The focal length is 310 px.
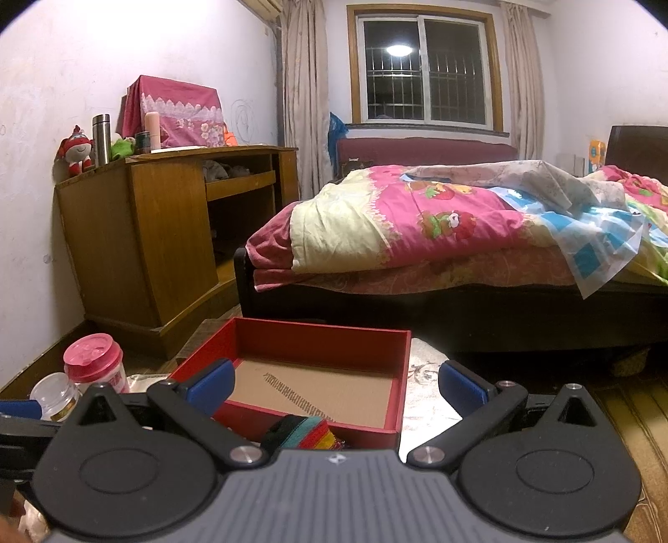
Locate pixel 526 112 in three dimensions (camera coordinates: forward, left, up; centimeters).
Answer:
(220.8, -182.0, 170.8)

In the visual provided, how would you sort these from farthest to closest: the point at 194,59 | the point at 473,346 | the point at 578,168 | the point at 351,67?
1. the point at 351,67
2. the point at 578,168
3. the point at 194,59
4. the point at 473,346

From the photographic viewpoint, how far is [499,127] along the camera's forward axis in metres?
2.47

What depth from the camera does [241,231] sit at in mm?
1664

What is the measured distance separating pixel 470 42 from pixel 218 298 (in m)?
3.38

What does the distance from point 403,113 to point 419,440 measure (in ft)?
10.49

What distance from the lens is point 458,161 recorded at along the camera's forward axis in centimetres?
249.9

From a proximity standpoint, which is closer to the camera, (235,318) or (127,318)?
(235,318)

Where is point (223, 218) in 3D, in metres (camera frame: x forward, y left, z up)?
(1.610, 0.623, 0.398)

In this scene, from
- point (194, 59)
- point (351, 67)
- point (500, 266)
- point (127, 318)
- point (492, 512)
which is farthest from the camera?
point (351, 67)

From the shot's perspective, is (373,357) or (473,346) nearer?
(373,357)

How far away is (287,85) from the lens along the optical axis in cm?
243.5

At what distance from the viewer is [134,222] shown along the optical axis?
0.70 metres

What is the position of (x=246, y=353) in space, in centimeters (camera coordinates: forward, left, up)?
(49.7, 15.0, -10.4)

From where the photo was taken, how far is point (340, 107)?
2.69 metres

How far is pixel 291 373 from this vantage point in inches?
17.78

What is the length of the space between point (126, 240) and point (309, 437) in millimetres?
791

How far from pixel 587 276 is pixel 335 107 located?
2.88 metres

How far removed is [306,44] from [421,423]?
10.505 ft

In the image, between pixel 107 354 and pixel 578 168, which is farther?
pixel 578 168

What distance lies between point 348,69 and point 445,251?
9.636 ft

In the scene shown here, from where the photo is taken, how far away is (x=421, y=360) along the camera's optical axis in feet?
1.53

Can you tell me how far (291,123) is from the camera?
2.57m
